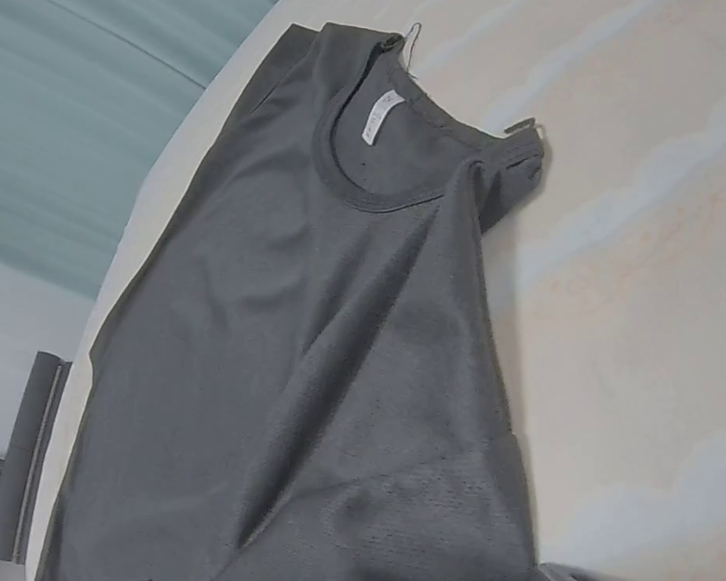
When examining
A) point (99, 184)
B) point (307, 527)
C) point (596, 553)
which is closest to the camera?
point (596, 553)

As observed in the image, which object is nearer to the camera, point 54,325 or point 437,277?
point 437,277

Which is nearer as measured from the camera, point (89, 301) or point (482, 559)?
point (482, 559)

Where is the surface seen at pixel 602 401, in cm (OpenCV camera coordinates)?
(5.8, 2.4, 8.8)

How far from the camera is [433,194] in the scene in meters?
0.161

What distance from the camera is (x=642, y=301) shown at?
92 millimetres

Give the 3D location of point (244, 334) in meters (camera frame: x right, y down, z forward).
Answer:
(-0.069, 0.025, 0.230)

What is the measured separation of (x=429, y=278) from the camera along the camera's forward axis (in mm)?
138

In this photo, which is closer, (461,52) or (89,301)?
(461,52)

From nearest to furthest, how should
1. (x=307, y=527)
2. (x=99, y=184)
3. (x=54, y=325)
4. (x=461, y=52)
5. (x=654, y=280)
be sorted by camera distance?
(x=654, y=280) < (x=307, y=527) < (x=461, y=52) < (x=99, y=184) < (x=54, y=325)

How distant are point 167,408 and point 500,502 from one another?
0.261m

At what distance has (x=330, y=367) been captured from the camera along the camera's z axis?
0.495ft

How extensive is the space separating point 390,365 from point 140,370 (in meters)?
0.323

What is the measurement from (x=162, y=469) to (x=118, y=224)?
2.179 meters

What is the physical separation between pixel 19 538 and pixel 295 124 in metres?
2.359

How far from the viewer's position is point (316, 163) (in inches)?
9.58

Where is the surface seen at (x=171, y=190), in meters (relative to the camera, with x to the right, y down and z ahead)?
(-0.353, -0.198, 0.723)

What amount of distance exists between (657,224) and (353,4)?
0.426 m

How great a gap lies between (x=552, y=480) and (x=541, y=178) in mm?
96

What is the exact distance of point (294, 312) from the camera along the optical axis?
0.657ft

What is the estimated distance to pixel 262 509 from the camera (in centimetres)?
14.2

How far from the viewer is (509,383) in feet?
0.355

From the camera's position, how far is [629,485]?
74mm
